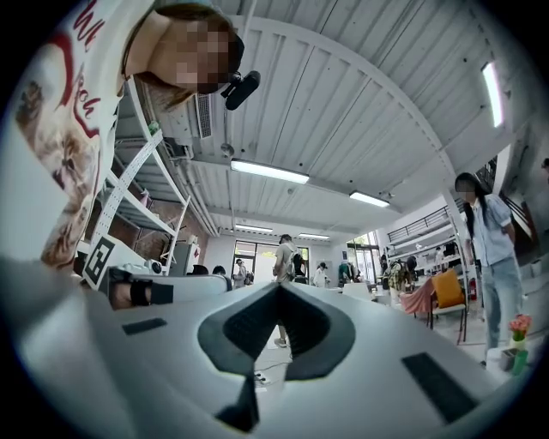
Where along the depth axis is the point at x=279, y=136, counting from the camera? Report lengths in metres.
1.76 m
I'd like the distance from the camera to the point at x=376, y=112. Report lengths in metres.
1.21 m
please estimate depth for the point at x=358, y=159
Report lengths in metres.
1.97 m
What depth would a depth sensor at the camera report for the point at x=300, y=222? Report lengths in metres.
4.34 m
From the camera, how far is the point at x=332, y=170? Report lengths in metres.
2.29 m
Can you tell how far the point at x=261, y=260 is from the camera? Report lengths in metres.
5.65 m
